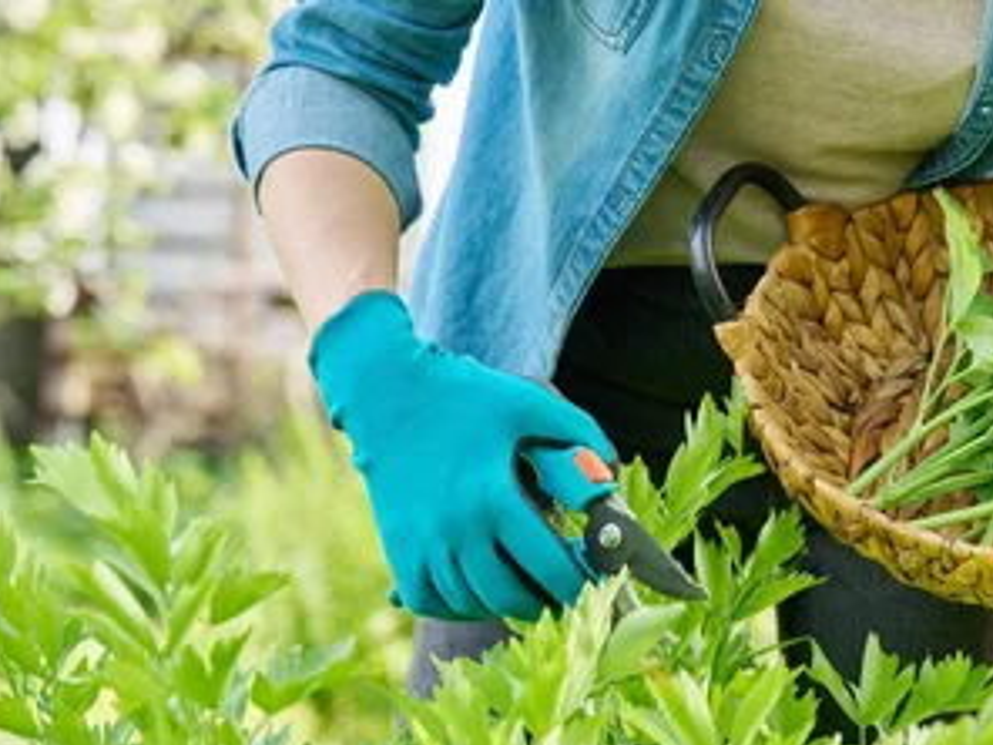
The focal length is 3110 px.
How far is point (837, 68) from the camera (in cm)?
175.6
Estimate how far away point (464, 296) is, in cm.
192.3
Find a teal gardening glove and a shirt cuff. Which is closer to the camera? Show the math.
Teal gardening glove: pixel (451, 464), depth: about 153.8 cm
Shirt cuff: pixel (323, 125), depth: about 172.5 cm
Comparison: 153.8 < 172.5
Answer: teal gardening glove
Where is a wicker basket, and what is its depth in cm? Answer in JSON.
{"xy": [883, 347], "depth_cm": 176.1}
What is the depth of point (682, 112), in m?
1.75
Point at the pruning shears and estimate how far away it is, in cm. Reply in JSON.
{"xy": [605, 525], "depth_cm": 140.1}
